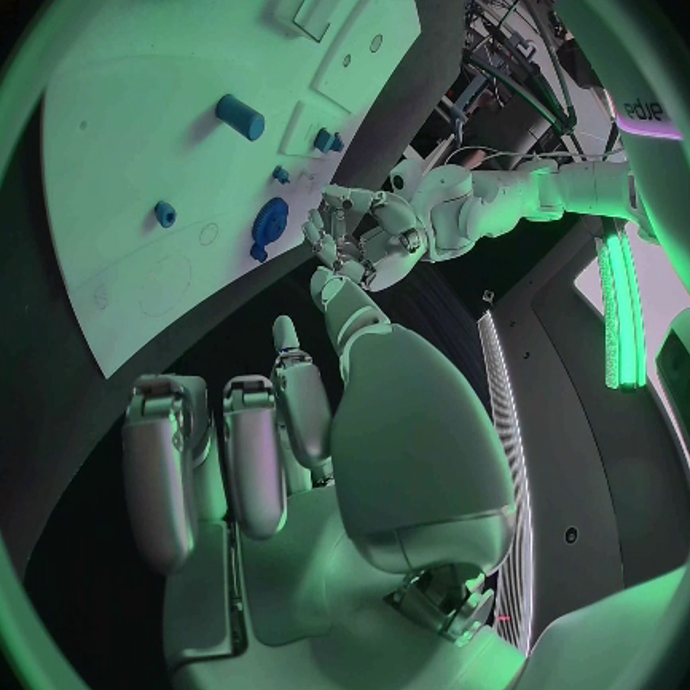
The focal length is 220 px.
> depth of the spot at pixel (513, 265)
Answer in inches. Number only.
92
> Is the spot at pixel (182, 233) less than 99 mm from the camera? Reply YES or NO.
NO
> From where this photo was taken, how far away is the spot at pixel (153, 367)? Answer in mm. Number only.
217
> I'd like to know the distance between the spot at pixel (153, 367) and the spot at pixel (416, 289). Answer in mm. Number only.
1845
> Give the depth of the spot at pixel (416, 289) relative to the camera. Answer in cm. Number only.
179
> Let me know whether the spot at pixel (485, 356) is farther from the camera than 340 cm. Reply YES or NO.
NO
